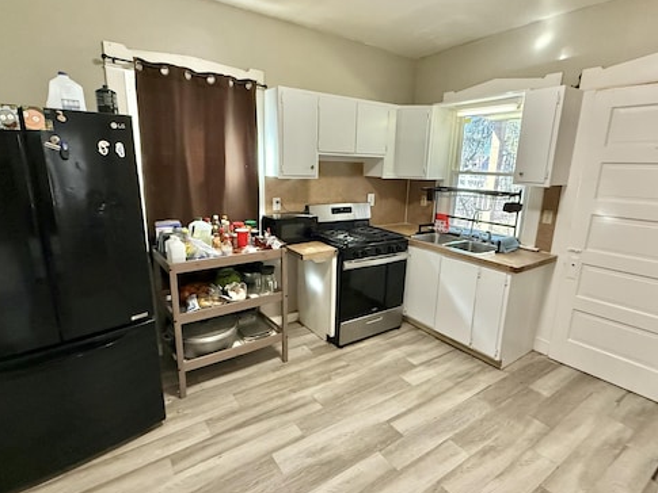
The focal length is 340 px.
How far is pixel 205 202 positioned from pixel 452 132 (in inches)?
94.8

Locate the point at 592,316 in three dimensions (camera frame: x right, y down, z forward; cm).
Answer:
(196, 52, 249)

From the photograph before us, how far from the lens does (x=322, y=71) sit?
2991mm

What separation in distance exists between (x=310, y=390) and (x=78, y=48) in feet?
8.61

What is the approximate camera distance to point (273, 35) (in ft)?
8.82

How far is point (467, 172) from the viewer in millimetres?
3270

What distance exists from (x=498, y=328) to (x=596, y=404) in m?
0.73

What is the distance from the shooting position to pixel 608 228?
2.34 m

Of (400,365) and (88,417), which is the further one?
(400,365)

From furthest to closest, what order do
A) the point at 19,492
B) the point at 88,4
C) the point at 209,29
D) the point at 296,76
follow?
the point at 296,76, the point at 209,29, the point at 88,4, the point at 19,492

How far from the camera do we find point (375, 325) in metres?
3.03

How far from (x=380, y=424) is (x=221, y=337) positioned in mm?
1202

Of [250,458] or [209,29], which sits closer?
[250,458]

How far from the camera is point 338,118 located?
2848mm

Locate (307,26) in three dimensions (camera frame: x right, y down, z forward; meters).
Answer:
(-0.18, -1.87, 2.82)

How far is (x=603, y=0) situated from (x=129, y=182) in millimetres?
3198

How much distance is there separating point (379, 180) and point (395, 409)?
7.26 ft

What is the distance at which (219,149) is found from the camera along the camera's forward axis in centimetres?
259

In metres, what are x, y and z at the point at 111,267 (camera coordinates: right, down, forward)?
(-1.08, 0.10, 1.69)

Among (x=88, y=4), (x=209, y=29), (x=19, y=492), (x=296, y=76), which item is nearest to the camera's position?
(x=19, y=492)

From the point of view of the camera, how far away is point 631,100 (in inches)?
84.6

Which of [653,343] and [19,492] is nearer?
[19,492]

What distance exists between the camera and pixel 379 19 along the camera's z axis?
2.63 meters
